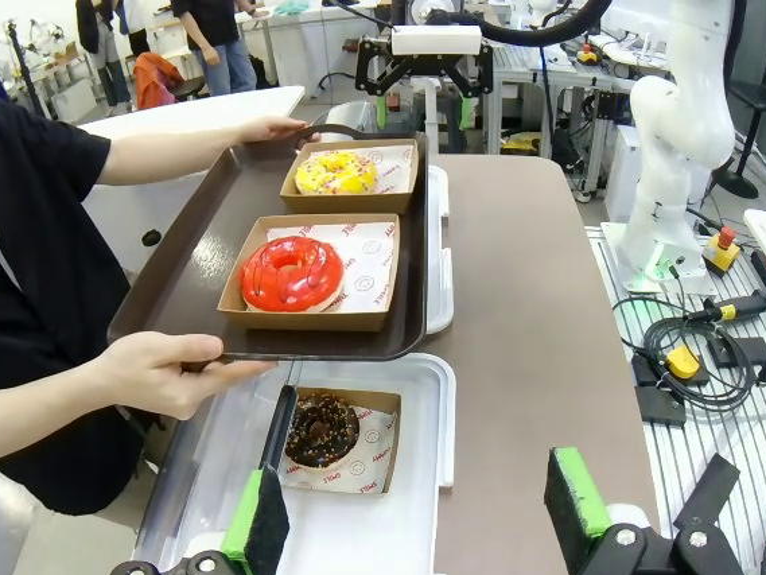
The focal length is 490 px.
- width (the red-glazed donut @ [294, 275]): 9.3cm
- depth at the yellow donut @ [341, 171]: 52.2cm
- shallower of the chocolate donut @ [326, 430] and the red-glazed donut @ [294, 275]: the red-glazed donut
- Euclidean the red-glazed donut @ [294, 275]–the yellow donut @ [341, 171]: 17.1cm
